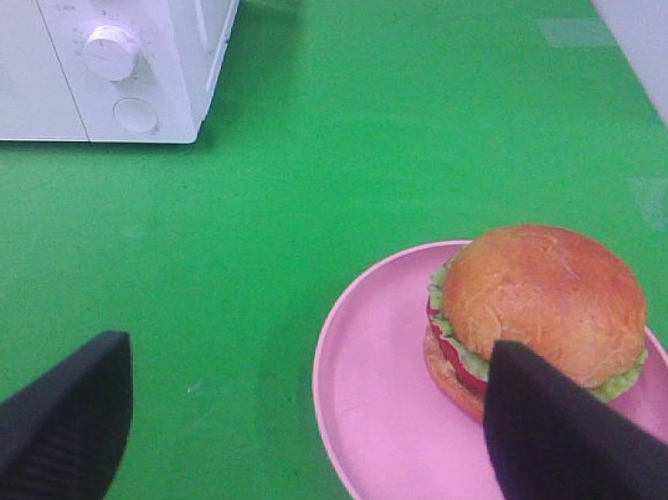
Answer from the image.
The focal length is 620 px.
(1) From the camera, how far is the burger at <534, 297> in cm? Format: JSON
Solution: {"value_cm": 31.6}
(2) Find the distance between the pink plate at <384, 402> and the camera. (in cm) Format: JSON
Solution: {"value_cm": 39.1}
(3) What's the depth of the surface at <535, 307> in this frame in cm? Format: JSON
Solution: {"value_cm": 31.4}
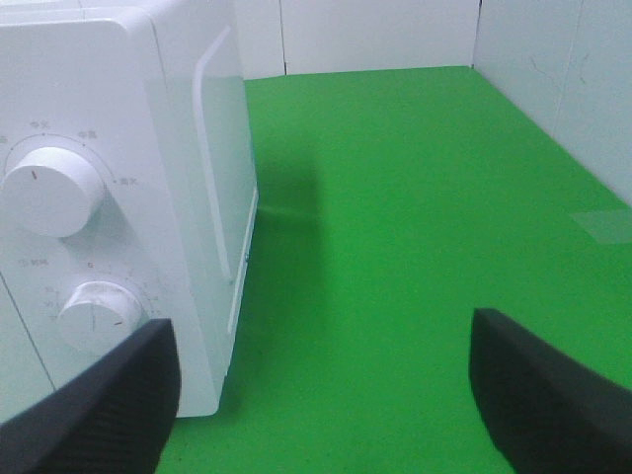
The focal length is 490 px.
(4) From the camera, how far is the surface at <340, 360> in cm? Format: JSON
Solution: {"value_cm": 36.4}
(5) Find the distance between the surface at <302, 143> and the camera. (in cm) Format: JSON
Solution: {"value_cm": 66.9}
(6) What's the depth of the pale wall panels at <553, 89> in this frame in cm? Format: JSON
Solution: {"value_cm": 64.8}
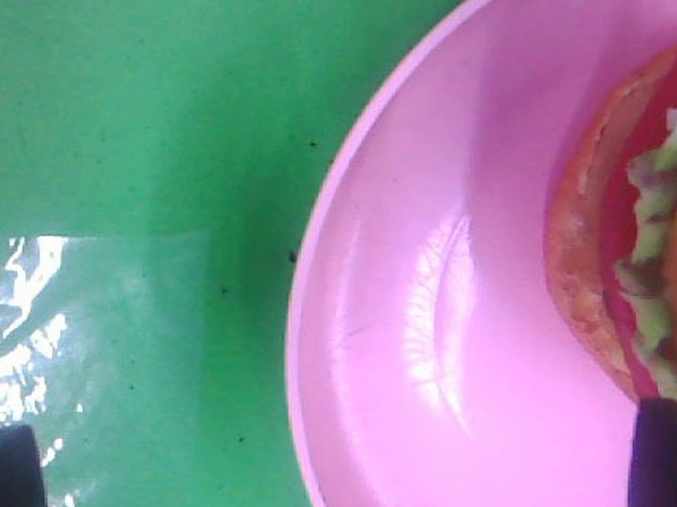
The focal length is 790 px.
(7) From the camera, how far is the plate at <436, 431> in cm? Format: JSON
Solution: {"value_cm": 22.5}
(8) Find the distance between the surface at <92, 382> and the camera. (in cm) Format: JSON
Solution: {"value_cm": 21.6}
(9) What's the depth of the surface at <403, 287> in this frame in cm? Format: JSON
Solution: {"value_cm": 21.6}
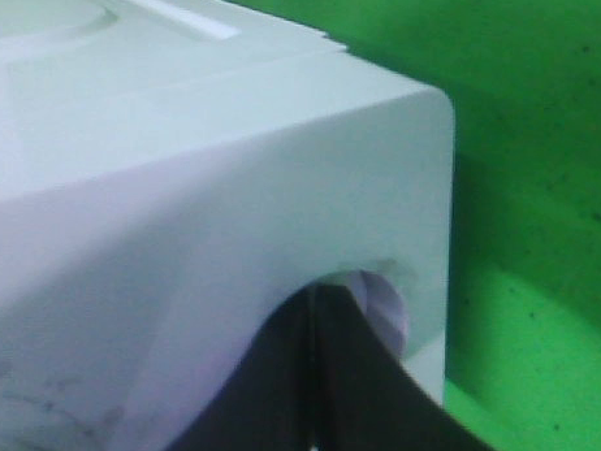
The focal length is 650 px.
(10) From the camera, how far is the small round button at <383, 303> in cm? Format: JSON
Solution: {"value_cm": 12.4}
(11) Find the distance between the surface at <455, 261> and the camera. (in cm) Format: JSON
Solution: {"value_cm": 13.8}
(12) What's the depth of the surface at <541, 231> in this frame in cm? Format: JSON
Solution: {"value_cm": 11.6}
